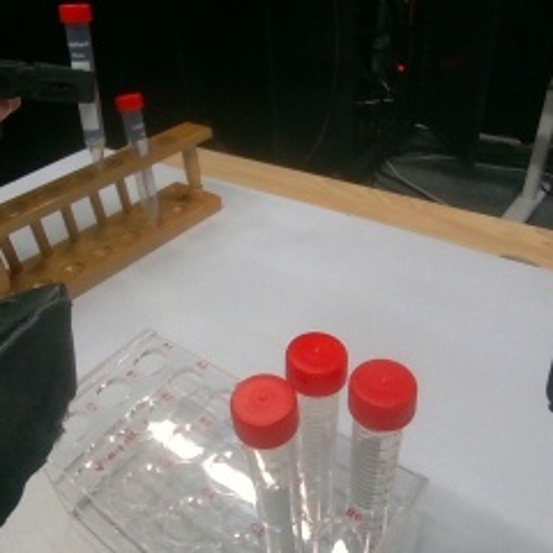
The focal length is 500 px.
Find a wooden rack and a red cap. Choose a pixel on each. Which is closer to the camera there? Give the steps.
Wooden rack: at (100, 247), depth ~ 44.8 cm
Red cap: at (266, 397), depth ~ 15.2 cm
Compare the depths: 15.2 < 44.8
Closer to the camera: red cap
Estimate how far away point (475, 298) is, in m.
0.374
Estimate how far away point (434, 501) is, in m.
0.251
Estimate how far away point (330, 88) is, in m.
1.556
